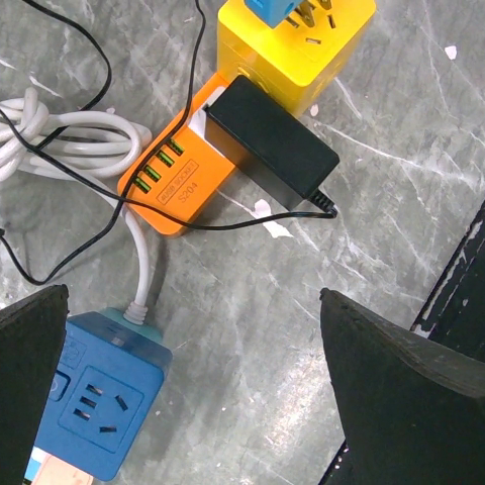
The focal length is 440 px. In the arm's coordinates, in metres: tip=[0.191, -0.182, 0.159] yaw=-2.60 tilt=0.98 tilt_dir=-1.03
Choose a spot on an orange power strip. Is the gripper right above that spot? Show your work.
Orange power strip: at (185, 172)
Going straight down, the gripper lands at: (201, 291)
Gap right in the picture ≈ -0.010 m
Gap up in the picture ≈ 0.074 m
Picture right, in the arm's axes = (cos(yaw), sin(yaw)) = (cos(-2.60), sin(-2.60)) = (-0.857, -0.516)
Picture up, in the arm's axes = (-sin(yaw), cos(yaw)) = (0.516, -0.857)
Move = gap right · picture right + gap up · picture up = -0.010 · (-0.857, -0.516) + 0.074 · (0.516, -0.857) = (0.047, -0.058) m
New position = tip + move = (0.191, -0.182) + (0.047, -0.058) = (0.238, -0.240) m
Length of the move = √(0.047² + (-0.058)²) = 0.075 m
Lined up (within 0.02 m)? 0.075 ≥ 0.02, so no
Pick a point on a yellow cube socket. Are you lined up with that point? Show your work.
Yellow cube socket: at (292, 56)
Going straight down, the gripper lands at: (201, 291)
Gap right in the picture ≈ 0.045 m
Gap up in the picture ≈ 0.117 m
Picture right, in the arm's axes = (cos(yaw), sin(yaw)) = (cos(-2.60), sin(-2.60)) = (-0.857, -0.516)
Picture up, in the arm's axes = (-sin(yaw), cos(yaw)) = (0.516, -0.857)
Move = gap right · picture right + gap up · picture up = 0.045 · (-0.857, -0.516) + 0.117 · (0.516, -0.857) = (0.022, -0.123) m
New position = tip + move = (0.191, -0.182) + (0.022, -0.123) = (0.213, -0.305) m
Length of the move = √(0.022² + (-0.123)²) = 0.125 m
Lined up (within 0.02 m)? 0.125 ≥ 0.02, so no
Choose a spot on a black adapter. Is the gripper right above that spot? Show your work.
Black adapter: at (254, 131)
Going straight down, the gripper lands at: (201, 291)
Gap right in the picture ≈ 0.028 m
Gap up in the picture ≈ 0.085 m
Picture right, in the arm's axes = (cos(yaw), sin(yaw)) = (cos(-2.60), sin(-2.60)) = (-0.857, -0.516)
Picture up, in the arm's axes = (-sin(yaw), cos(yaw)) = (0.516, -0.857)
Move = gap right · picture right + gap up · picture up = 0.028 · (-0.857, -0.516) + 0.085 · (0.516, -0.857) = (0.020, -0.087) m
New position = tip + move = (0.191, -0.182) + (0.020, -0.087) = (0.211, -0.269) m
Length of the move = √(0.020² + (-0.087)²) = 0.089 m
Lined up (within 0.02 m)? 0.089 ≥ 0.02, so no
